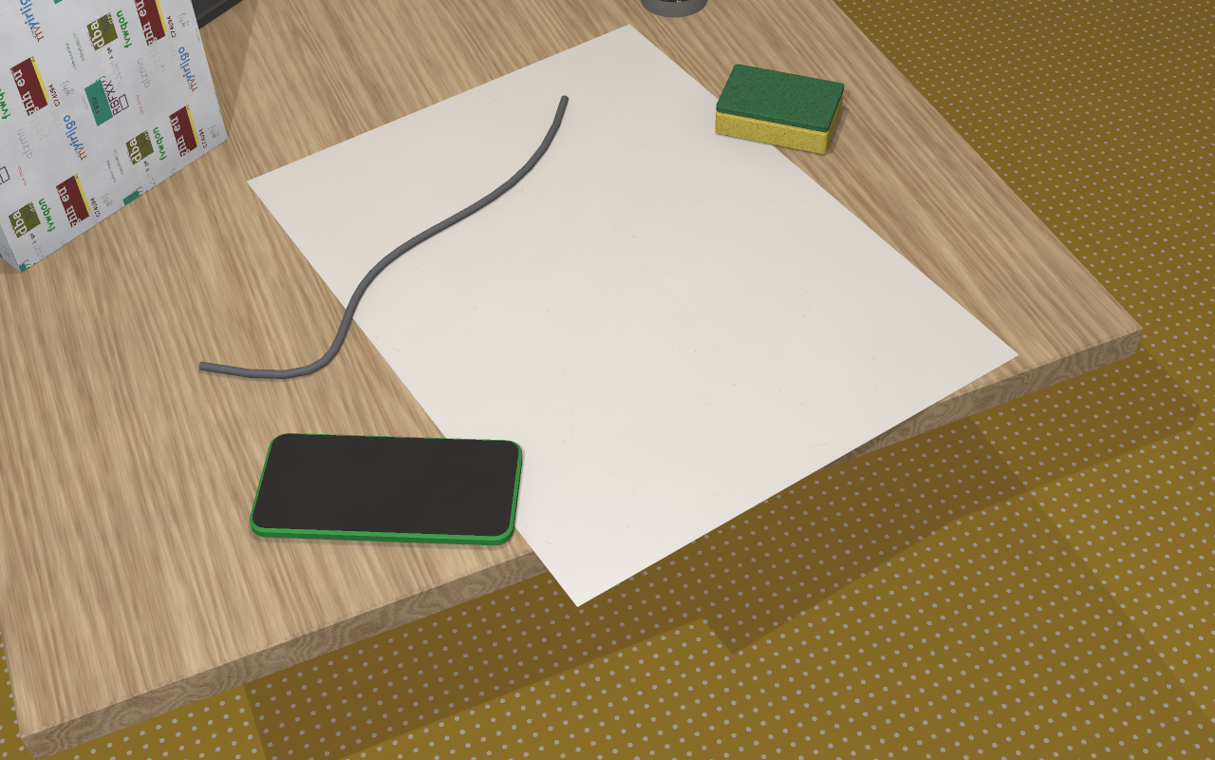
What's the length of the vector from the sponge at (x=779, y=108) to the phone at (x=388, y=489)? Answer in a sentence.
Taking depth into account, the sponge at (x=779, y=108) and the phone at (x=388, y=489) are 427 mm apart.

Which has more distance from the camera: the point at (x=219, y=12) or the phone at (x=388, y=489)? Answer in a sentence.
Of the phone at (x=388, y=489) and the point at (x=219, y=12), the more remote from the camera is the point at (x=219, y=12).

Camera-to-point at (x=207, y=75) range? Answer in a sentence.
The estimated depth of the point at (x=207, y=75) from the camera is 1097 mm.

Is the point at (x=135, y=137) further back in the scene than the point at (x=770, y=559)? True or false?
false

